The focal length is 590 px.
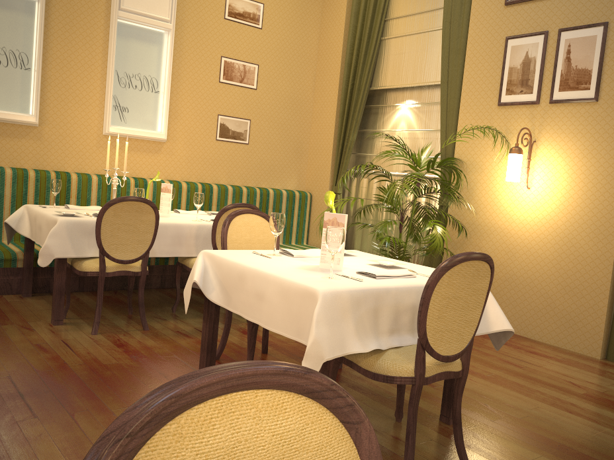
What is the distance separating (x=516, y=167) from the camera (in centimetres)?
482

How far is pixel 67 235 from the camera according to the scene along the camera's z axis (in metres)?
4.03

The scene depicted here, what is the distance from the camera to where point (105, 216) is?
3.92m

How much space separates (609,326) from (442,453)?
260 centimetres

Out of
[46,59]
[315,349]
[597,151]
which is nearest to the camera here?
[315,349]

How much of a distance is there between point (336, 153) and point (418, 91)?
126cm

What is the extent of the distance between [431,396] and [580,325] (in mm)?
1968

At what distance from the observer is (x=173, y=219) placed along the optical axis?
4696mm

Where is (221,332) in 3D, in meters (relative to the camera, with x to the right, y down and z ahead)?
(-0.63, 0.75, 4.32)

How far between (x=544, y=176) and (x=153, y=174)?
3929mm

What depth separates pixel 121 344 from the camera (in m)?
3.83

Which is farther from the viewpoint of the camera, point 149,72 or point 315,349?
point 149,72

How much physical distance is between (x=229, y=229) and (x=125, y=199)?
2.65 ft

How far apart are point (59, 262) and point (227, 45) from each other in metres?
3.56

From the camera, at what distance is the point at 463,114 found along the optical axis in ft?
18.5

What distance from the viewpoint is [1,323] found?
405cm

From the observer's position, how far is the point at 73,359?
3.47 metres

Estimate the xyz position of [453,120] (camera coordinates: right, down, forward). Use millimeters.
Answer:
(1442, -1077, 5740)

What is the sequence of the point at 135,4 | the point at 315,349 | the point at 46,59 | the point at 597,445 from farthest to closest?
the point at 135,4, the point at 46,59, the point at 597,445, the point at 315,349

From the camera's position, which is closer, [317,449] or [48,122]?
[317,449]

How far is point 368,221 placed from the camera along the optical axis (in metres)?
6.89

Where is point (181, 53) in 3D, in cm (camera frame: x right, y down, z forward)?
(-135, -191, 636)

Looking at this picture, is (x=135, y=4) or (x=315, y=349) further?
(x=135, y=4)
